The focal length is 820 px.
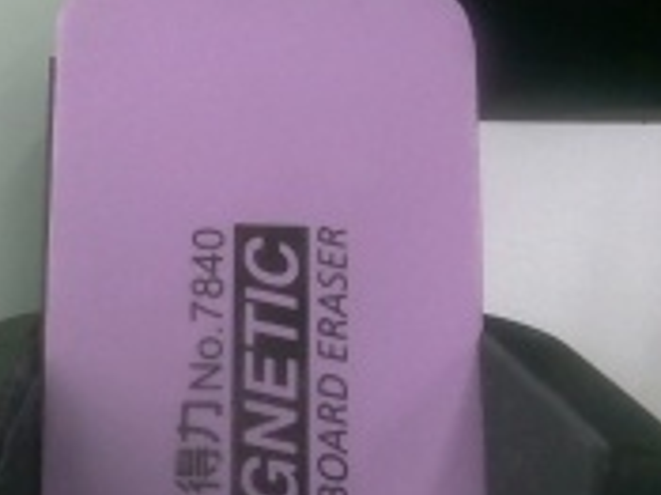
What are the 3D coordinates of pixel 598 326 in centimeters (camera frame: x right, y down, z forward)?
(11.8, 3.7, 39.8)

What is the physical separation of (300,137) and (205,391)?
0.03 metres

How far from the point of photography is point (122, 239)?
3.19 inches

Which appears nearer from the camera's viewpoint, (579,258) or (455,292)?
(455,292)

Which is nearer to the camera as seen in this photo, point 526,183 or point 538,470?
point 538,470

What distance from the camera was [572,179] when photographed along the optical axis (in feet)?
1.57

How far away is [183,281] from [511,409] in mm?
35

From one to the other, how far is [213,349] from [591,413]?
35 millimetres

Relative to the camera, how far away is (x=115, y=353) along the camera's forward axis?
78 mm

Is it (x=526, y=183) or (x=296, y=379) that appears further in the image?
(x=526, y=183)

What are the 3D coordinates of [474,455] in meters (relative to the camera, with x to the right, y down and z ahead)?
(0.014, 0.021, 0.086)

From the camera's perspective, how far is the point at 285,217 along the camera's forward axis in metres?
0.09

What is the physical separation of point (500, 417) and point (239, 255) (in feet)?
0.10

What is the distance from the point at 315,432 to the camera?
0.265ft

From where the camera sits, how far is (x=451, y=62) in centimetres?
9.4

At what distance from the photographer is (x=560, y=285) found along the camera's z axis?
42.3cm

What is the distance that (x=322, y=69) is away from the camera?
8.9 cm

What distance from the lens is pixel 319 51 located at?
0.295ft

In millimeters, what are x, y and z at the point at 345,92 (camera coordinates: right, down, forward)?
(1, -16, 90)
